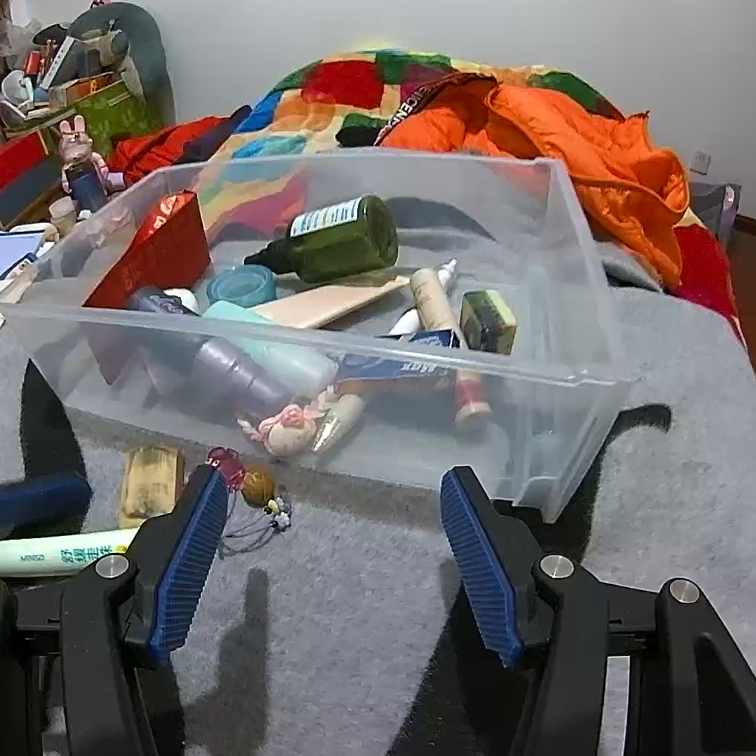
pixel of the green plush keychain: green plush keychain not found
pale green tube (x, y): x=50, y=556
pixel of the pink keychain: x=236, y=469
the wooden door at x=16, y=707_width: no wooden door visible
